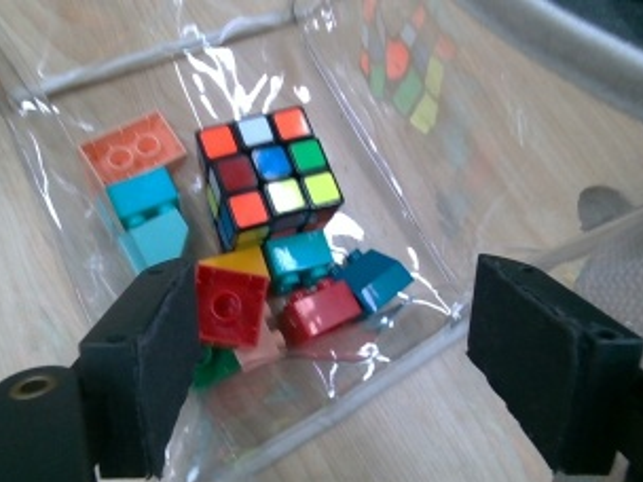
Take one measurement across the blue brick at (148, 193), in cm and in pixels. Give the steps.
Real span ≈ 3.1 cm
Edge pixels: (114, 210), (172, 183)
Span in the image = √((172 − 114)² + (210 − 183)²) = 64 px
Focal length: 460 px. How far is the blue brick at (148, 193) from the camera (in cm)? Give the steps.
Distance from the camera = focal length × real span ÷ span in the image = 460 × 3.1 ÷ 64 = 22.3 cm
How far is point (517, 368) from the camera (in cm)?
8.3
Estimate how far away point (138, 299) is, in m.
0.082
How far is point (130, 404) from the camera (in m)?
0.069
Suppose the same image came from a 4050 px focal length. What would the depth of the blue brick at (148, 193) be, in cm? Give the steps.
Distance from the camera = focal length × real span ÷ span in the image = 4050 × 3.1 ÷ 64 = 196.2 cm
